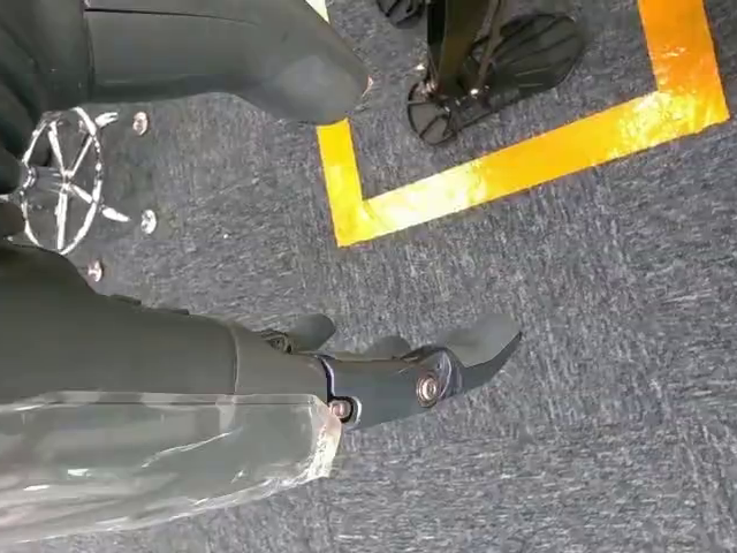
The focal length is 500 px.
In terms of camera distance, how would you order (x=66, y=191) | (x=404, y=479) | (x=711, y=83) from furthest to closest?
(x=66, y=191)
(x=404, y=479)
(x=711, y=83)

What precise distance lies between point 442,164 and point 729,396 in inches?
16.81

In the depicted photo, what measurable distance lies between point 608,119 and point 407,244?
0.964 feet

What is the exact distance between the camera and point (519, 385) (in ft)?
2.020

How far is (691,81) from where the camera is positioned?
52.7cm

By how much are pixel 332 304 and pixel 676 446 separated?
1.567 feet

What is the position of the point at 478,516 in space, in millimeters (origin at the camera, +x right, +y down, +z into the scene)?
(143, 312, 639)

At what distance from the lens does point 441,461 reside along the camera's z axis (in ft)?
2.191

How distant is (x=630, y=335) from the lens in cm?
55.3

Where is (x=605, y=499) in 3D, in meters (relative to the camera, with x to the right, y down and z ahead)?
(0.274, 0.258, 0.563)

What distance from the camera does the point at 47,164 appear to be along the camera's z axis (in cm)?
109.3

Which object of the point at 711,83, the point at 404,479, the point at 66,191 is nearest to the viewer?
the point at 711,83

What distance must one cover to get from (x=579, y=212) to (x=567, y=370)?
189 mm

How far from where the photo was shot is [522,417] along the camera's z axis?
0.614 m

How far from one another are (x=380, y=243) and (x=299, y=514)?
447 mm

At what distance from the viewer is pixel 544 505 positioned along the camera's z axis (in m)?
0.598

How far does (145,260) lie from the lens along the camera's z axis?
0.994m

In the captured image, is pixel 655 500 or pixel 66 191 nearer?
pixel 655 500

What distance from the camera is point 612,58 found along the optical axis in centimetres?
56.8

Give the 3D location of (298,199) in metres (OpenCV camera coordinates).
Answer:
(-0.110, -0.122, 0.802)

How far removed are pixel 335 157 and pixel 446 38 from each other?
30.6 cm

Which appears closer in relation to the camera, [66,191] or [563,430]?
[563,430]
